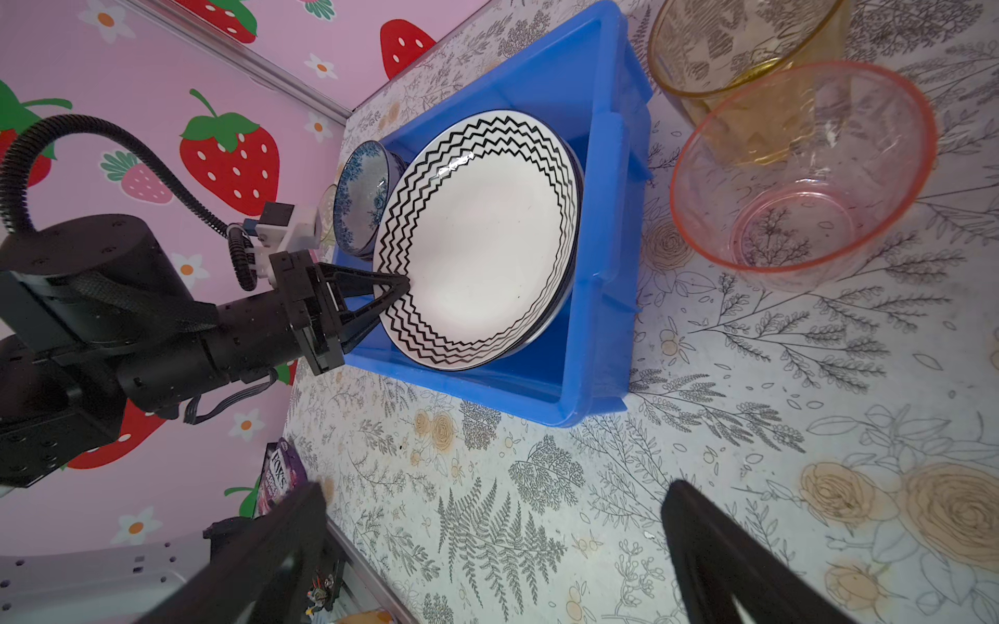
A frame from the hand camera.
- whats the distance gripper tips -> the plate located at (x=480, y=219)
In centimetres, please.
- 26.4 cm
